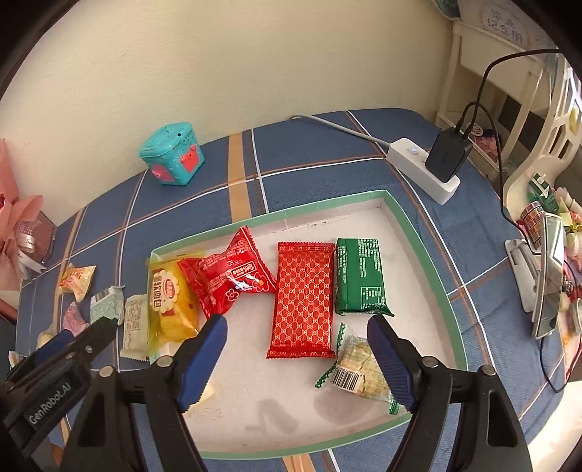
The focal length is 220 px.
The width of the long red patterned packet @ (304, 310) is 5.3 cm.
The camera depth at the long red patterned packet @ (304, 310) is 20.0 cm.
The tray @ (265, 409) sits 17.0 cm from the camera.
